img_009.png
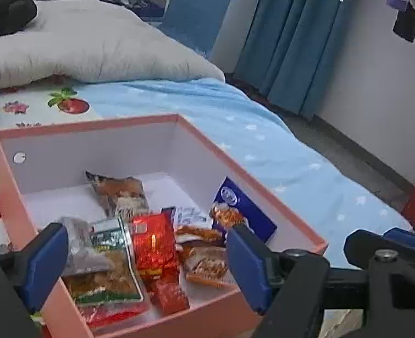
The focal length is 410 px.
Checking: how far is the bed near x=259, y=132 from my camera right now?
I'd estimate 98.8cm.
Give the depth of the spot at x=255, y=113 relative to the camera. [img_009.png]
Somewhere near 107.4cm.
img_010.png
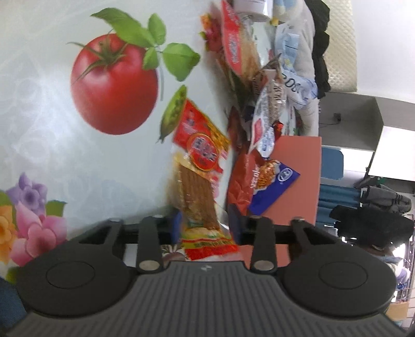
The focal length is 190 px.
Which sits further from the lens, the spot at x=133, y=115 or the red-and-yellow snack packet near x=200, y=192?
Looks like the red-and-yellow snack packet near x=200, y=192.
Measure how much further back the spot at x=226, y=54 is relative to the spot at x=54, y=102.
Approximately 10.4cm.
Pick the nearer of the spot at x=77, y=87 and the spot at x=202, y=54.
Closer: the spot at x=77, y=87
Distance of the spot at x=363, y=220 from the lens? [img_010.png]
109.3cm.
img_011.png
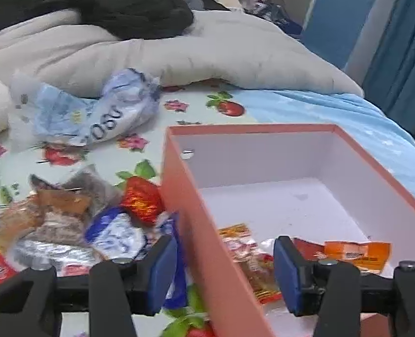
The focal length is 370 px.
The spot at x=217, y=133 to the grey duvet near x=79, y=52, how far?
Somewhere around 39.6cm.
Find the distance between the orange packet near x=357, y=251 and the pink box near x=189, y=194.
Somewhere around 25.0cm.
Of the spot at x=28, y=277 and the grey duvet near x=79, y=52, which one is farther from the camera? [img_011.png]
My answer is the grey duvet near x=79, y=52.
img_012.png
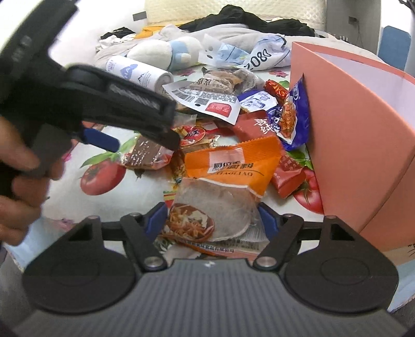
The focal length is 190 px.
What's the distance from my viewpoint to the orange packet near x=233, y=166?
14.9cm, roughly.
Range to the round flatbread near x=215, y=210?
12.4cm.
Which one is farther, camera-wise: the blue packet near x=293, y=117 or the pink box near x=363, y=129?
That would be the blue packet.
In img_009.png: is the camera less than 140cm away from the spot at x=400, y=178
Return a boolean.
false
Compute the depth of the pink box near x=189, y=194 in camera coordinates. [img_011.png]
It's roughly 42.4cm from the lens.
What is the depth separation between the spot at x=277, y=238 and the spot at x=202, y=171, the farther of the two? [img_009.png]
The spot at x=202, y=171 is 11.2cm farther back.
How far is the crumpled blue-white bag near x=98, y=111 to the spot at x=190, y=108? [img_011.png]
About 24.8cm apart.
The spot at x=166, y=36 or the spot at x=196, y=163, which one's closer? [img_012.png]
The spot at x=196, y=163 is closer to the camera.
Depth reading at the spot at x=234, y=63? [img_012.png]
Maybe 46.7cm.
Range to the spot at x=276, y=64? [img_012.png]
46.2cm.
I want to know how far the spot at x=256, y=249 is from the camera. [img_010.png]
6.8cm, roughly.
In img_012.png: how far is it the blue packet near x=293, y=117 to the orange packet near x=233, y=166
Straight line: 15.1cm.
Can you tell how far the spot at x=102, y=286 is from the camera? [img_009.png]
Around 43.9cm.
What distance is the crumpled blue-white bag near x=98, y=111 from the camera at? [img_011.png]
About 60.2cm from the camera.
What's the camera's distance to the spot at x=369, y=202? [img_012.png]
Maybe 8.5cm.
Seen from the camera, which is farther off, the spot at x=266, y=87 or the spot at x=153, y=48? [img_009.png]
The spot at x=266, y=87, I'd say.
